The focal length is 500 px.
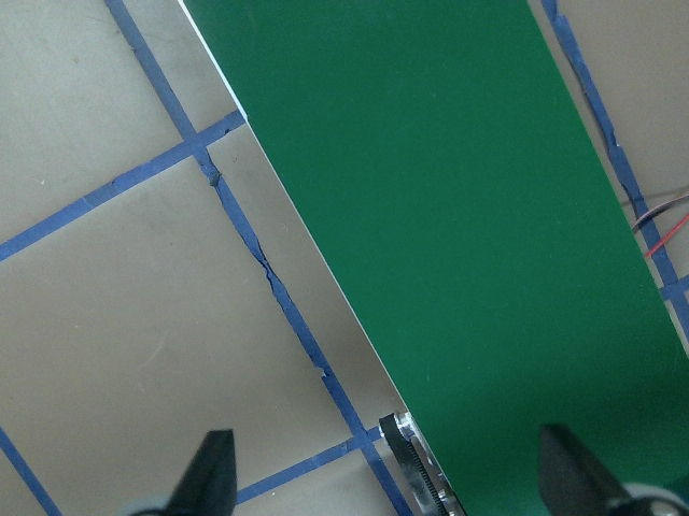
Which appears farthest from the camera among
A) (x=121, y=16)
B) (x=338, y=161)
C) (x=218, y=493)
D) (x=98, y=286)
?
(x=98, y=286)

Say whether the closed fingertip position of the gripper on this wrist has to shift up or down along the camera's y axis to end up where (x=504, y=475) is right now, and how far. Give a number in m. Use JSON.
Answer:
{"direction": "down", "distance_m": 0.067}

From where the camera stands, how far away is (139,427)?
14.44 inches

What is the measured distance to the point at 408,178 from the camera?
0.26 meters

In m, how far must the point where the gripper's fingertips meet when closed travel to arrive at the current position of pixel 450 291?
0.12

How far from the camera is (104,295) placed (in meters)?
0.35

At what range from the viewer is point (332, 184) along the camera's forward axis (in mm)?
260

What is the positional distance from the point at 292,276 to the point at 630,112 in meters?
0.24

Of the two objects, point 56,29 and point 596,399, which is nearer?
point 596,399

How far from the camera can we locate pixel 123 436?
36.9 centimetres

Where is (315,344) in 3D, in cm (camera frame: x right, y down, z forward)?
(-2.2, 6.1, 35.1)

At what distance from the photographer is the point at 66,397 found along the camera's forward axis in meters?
0.36

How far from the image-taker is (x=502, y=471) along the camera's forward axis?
0.938ft

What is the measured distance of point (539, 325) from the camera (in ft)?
0.89

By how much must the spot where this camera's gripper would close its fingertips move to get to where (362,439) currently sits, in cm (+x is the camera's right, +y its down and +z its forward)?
(-0.1, 7.4, 20.3)

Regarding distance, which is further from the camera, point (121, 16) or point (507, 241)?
point (121, 16)

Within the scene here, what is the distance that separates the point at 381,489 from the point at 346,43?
1.000 ft

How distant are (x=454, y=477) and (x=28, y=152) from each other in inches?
13.42

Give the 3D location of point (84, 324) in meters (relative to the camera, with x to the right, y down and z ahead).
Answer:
(-0.185, 0.047, 0.354)

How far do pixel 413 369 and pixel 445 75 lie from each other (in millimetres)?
155

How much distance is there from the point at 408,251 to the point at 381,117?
70mm

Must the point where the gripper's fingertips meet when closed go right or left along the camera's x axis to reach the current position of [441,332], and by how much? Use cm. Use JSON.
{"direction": "right", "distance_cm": 4.0}

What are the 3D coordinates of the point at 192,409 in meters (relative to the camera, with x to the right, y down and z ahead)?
(-0.112, 0.110, 0.363)

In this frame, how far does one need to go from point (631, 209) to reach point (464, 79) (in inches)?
6.35

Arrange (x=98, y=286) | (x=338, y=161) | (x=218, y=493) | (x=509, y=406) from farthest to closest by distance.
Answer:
(x=98, y=286) > (x=509, y=406) > (x=338, y=161) > (x=218, y=493)

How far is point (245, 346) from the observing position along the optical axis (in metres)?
0.35
